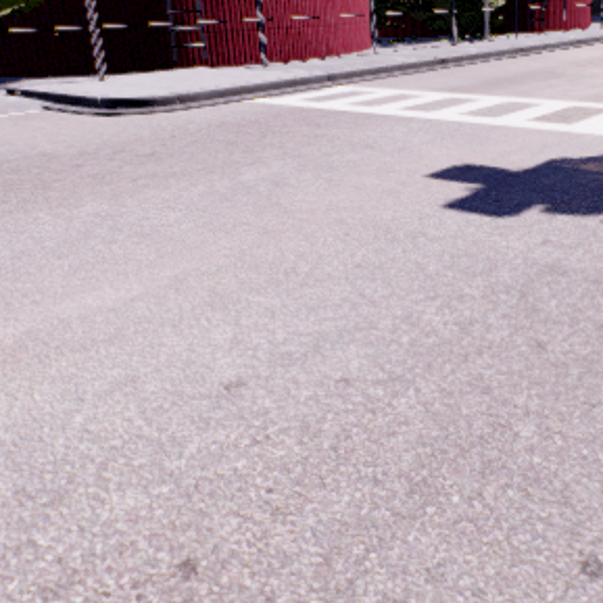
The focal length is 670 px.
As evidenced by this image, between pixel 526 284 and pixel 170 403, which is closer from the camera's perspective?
pixel 170 403

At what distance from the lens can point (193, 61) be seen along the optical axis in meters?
21.1

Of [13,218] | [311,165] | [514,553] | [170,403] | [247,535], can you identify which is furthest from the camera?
[311,165]

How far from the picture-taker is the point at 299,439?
331 centimetres

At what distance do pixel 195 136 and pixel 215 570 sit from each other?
29.6ft

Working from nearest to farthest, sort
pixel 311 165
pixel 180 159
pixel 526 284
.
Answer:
pixel 526 284 < pixel 311 165 < pixel 180 159

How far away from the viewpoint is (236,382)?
3.85 metres

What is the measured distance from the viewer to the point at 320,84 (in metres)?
16.1

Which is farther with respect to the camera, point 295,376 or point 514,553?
point 295,376

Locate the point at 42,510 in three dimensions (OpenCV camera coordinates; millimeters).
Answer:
(-995, 803, 3145)

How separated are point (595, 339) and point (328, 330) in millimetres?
1620

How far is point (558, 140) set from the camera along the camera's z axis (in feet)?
28.6

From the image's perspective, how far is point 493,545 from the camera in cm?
255

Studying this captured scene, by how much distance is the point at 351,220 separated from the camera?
20.5 feet

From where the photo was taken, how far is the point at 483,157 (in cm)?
812

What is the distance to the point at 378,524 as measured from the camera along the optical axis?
274 centimetres

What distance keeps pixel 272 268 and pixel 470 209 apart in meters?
2.10

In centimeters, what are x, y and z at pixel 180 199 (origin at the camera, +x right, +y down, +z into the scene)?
(-123, -113, 743)

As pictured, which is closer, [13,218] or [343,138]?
[13,218]

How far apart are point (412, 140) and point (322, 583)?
776 cm

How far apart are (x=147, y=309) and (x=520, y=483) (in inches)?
114

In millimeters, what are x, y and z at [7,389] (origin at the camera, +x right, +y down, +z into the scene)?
(-1517, 420, 4109)

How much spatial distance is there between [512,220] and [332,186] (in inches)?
89.9
